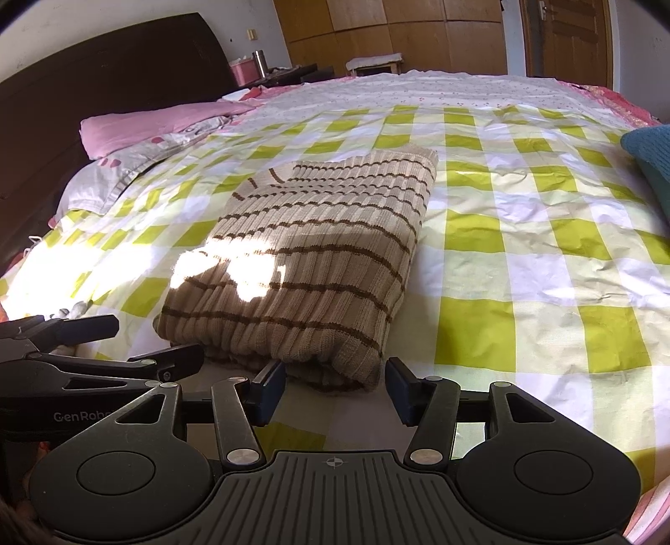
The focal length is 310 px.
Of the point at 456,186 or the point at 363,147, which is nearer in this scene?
the point at 456,186

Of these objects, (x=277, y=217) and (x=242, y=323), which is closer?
(x=242, y=323)

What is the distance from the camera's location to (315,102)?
87.4 centimetres

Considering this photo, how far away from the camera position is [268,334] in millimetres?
180

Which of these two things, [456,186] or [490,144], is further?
[490,144]

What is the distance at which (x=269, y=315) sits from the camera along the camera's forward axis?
18.6 centimetres

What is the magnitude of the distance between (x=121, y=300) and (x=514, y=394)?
397 mm

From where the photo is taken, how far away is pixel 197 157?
0.661m

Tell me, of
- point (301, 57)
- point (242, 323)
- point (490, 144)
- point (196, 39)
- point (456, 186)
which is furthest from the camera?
point (301, 57)

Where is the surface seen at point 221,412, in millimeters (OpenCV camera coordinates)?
(-30, 32, 74)

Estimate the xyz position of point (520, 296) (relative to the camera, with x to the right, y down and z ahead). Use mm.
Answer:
(139, 5, 206)

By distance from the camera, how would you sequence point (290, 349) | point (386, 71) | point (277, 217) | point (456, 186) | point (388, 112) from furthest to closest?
point (386, 71), point (388, 112), point (456, 186), point (277, 217), point (290, 349)

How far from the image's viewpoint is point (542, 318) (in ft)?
0.616

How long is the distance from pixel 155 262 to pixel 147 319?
4.25 inches

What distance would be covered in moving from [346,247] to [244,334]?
8.4 centimetres

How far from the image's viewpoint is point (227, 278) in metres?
0.212

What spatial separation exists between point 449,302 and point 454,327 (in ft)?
0.075

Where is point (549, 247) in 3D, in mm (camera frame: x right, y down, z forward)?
(192, -38, 232)

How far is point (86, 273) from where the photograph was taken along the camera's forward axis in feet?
1.331

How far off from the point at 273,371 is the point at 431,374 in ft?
0.355

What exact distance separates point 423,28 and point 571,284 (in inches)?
92.80

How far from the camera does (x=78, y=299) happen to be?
13.99 inches

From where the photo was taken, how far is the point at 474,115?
500 mm
